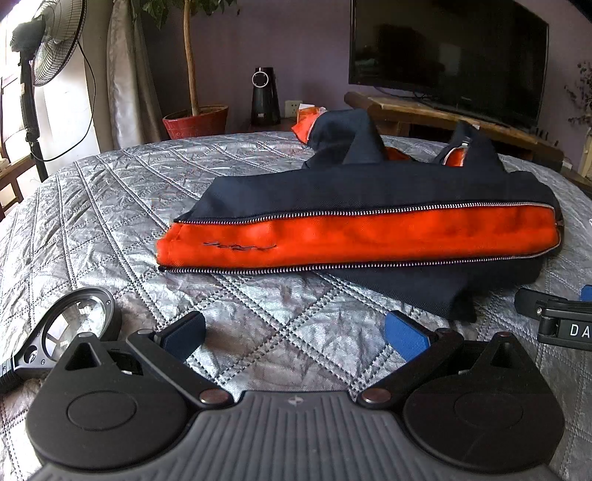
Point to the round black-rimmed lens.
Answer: (x=74, y=326)
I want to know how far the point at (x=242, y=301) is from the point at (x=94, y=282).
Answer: around 0.128m
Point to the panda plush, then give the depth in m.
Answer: panda plush not visible
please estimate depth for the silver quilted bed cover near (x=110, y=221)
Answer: around 0.250m
